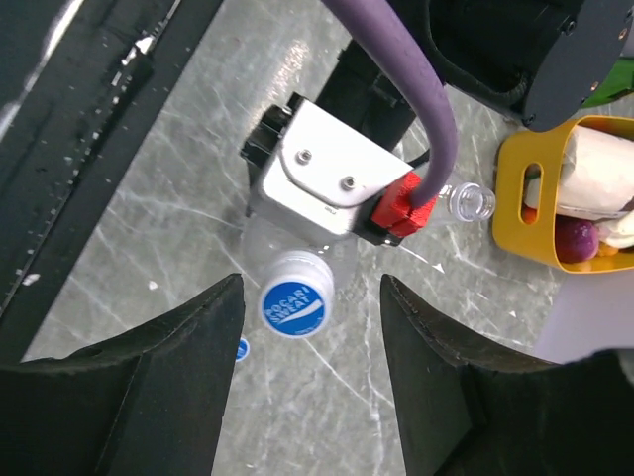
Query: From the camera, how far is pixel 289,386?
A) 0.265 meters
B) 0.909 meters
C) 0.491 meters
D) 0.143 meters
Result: C
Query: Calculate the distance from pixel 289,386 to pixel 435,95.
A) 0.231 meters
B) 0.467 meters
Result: B
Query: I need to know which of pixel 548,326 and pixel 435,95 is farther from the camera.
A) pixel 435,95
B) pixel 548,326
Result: B
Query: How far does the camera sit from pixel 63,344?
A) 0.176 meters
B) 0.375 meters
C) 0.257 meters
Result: B
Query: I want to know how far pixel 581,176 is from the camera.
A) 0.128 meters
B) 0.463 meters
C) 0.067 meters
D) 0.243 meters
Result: B
